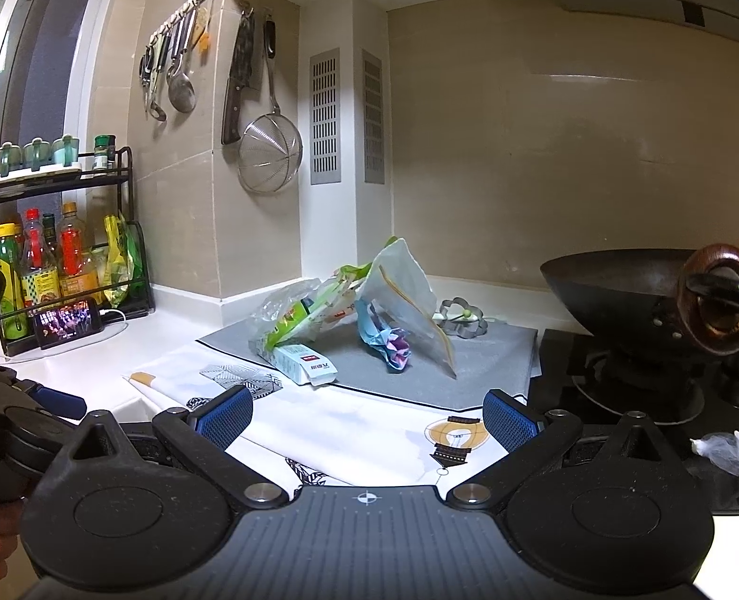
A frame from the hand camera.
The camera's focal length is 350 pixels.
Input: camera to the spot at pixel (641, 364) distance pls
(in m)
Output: 0.321
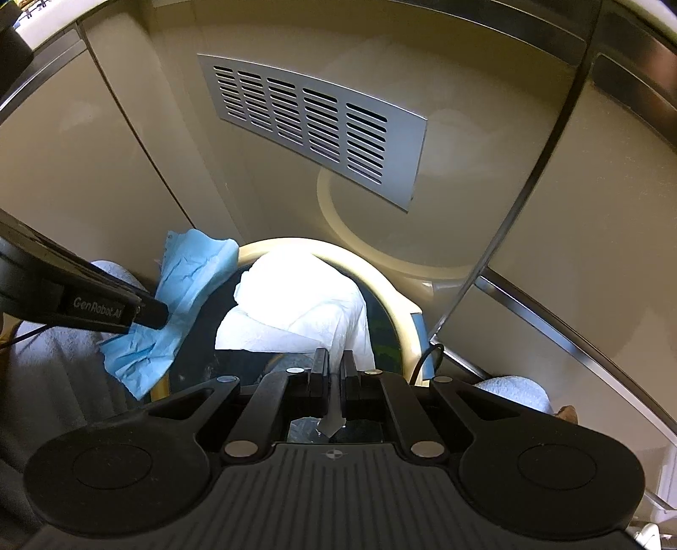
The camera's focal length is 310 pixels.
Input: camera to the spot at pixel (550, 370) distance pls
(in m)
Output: 0.216
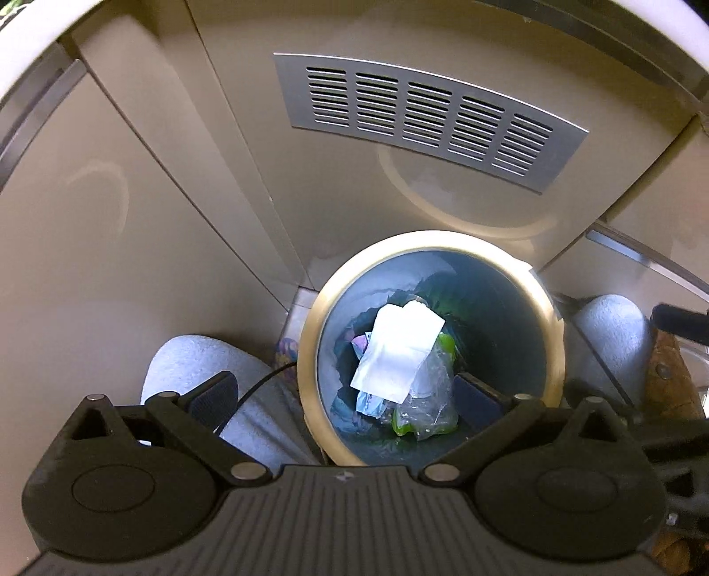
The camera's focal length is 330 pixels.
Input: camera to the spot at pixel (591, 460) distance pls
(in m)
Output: 0.053
